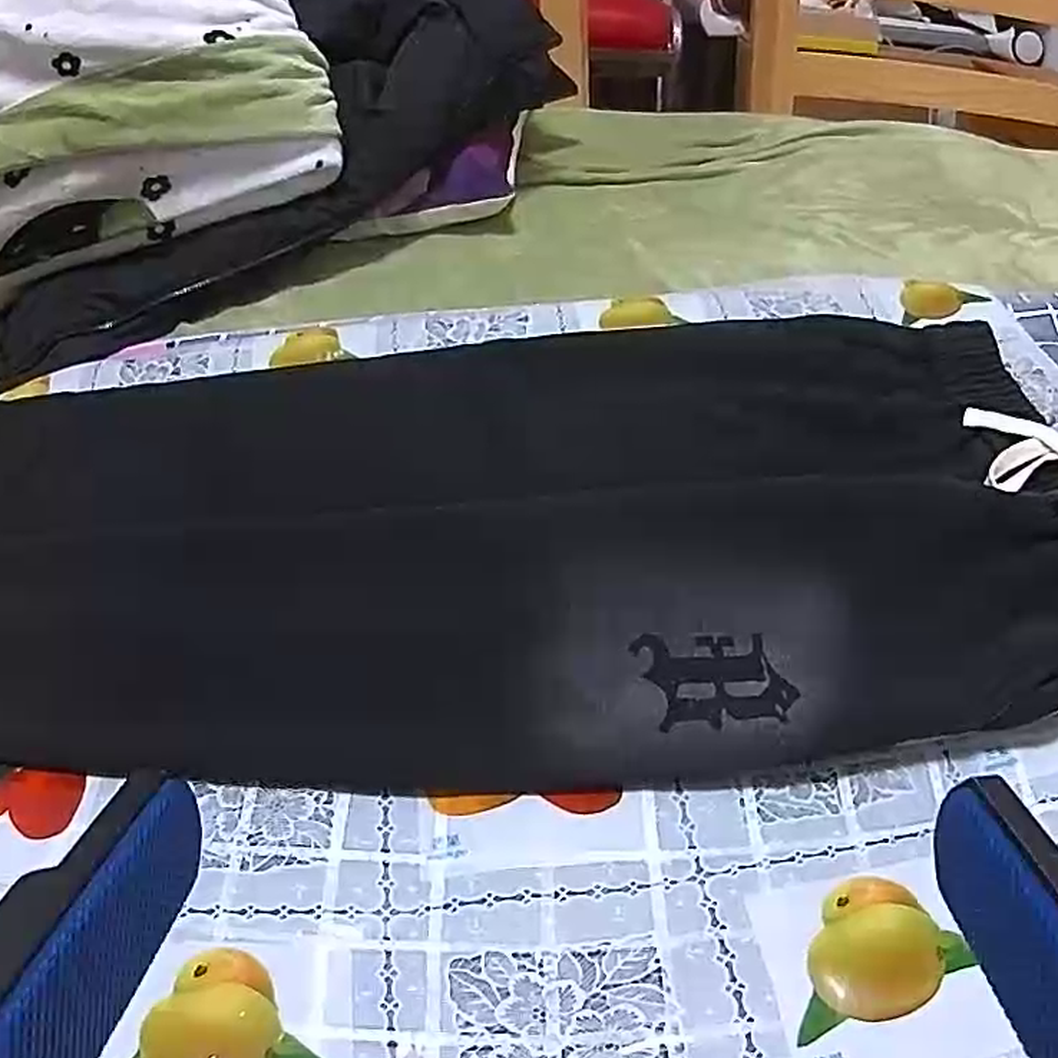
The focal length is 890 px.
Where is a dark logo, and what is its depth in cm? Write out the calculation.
Pixel: (746, 683)
Endpoints: (648, 683), (781, 673)
Apparent size = √((781 − 648)² + (683 − 673)²) = 133 px
Actual size ≈ 6.0 cm
Depth = focal length × actual size ÷ apparent size = 890 × 6.0 ÷ 133 = 40.2 cm
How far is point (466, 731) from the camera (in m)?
0.369
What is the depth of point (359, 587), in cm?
42.7
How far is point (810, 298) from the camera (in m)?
0.671
